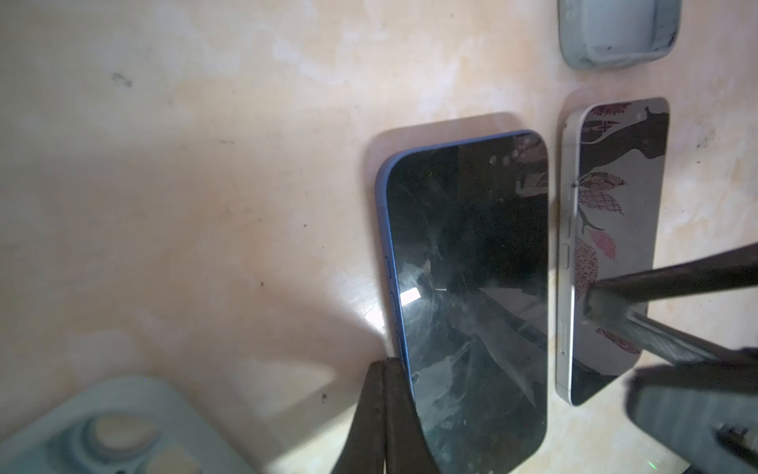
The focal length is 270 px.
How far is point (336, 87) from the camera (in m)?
0.078
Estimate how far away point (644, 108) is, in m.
0.130
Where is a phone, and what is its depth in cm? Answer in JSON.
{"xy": [614, 135], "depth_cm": 12.4}
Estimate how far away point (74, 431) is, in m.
0.065
